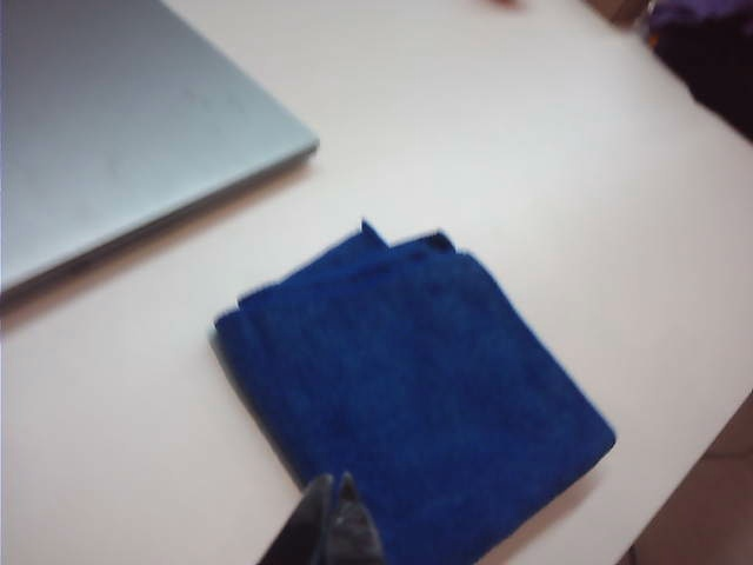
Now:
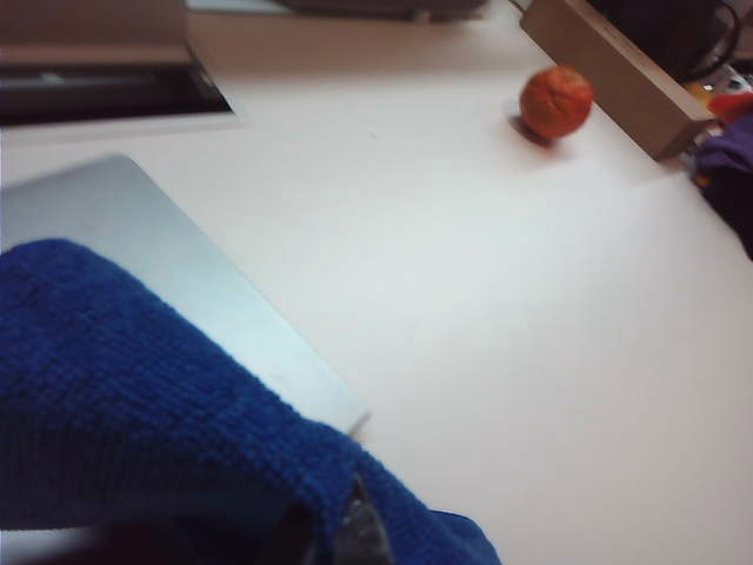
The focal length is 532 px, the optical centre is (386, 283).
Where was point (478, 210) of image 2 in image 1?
[433, 38]
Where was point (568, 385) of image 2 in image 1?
[514, 171]
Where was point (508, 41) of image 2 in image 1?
out of view
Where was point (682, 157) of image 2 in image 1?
[637, 23]
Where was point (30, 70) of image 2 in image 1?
out of view
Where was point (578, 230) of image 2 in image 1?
[530, 65]
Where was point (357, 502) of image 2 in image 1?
on the gripper
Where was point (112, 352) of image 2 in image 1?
out of view
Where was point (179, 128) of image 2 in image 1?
out of view
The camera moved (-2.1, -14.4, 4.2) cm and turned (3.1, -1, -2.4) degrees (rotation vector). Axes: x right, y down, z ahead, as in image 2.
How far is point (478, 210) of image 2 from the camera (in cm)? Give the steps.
Same point in image 1: (433, 38)
Lens distortion: small
Corrected for the turn = (433, 38) rotated by (-3.1, 1, 2.4) degrees = (451, 74)
Disparity in y = 74 - 210 = -136 px
Pixels from centre = 74 - 283 = -209 px
Depth = (focal length * move down - pixels from centre * move ahead) / disparity = (532 * (-14.4) - (-209) * 4.2) / (-136) = (-7660.8 - (-877.8)) / (-136) = -6783 / (-136) = 49.9 cm
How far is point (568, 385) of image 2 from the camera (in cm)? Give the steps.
Same point in image 1: (514, 171)
Lens distortion: small
Corrected for the turn = (514, 171) rotated by (-3.1, 1, 2.4) degrees = (527, 206)
Disparity in y = 206 - 385 = -179 px
Pixels from centre = 206 - 283 = -77 px
Depth = (focal length * move down - pixels from centre * move ahead) / disparity = (532 * (-14.4) - (-77) * 4.2) / (-179) = (-7660.8 - (-323.4)) / (-179) = -7337.4 / (-179) = 41.0 cm
